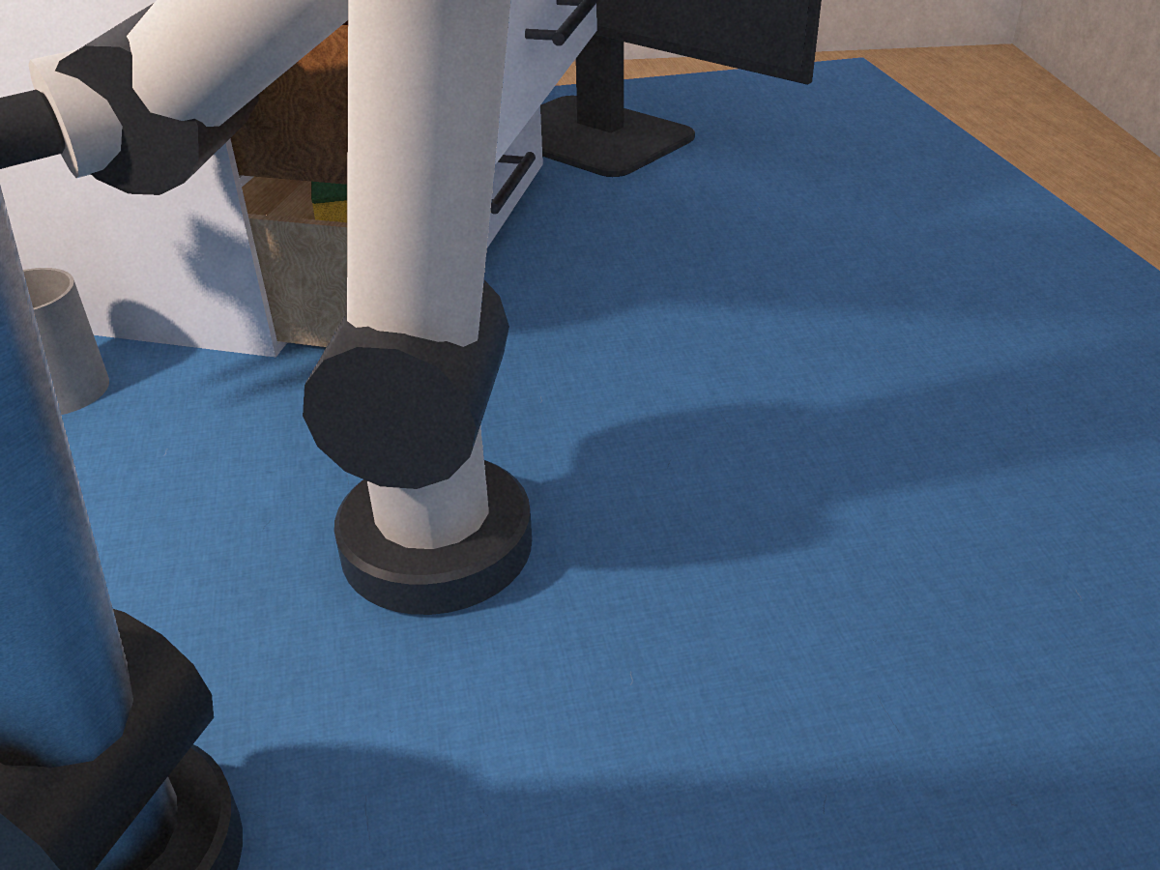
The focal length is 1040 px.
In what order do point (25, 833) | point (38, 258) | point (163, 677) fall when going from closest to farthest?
1. point (25, 833)
2. point (163, 677)
3. point (38, 258)

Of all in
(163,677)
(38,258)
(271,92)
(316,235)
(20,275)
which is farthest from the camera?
(38,258)

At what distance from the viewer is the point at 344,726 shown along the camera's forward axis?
594mm

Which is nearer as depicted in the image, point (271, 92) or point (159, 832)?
point (159, 832)

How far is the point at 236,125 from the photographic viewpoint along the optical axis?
0.731 metres

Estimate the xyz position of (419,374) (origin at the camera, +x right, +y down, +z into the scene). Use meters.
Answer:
(-0.086, -0.032, 0.557)

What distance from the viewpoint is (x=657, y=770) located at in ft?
1.858

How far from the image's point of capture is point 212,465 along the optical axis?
78.7 cm

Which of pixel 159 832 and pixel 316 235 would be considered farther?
pixel 316 235

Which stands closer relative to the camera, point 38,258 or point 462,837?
point 462,837

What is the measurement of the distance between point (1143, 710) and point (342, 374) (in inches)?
19.22

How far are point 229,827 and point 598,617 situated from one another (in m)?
0.247

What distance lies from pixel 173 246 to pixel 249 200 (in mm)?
229

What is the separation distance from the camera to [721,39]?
110.2 cm

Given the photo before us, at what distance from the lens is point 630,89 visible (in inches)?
56.40

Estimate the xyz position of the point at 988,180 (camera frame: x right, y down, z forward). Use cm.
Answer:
(46.0, -28.7, 117.0)

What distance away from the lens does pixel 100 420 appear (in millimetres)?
836

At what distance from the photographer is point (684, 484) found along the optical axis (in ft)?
2.487

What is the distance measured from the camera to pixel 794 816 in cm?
54.3

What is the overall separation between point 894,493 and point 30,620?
56.5cm

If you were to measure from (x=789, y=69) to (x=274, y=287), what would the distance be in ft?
1.863

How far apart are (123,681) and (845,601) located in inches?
16.77

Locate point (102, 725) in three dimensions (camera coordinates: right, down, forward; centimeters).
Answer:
(-19.7, 12.0, 42.9)
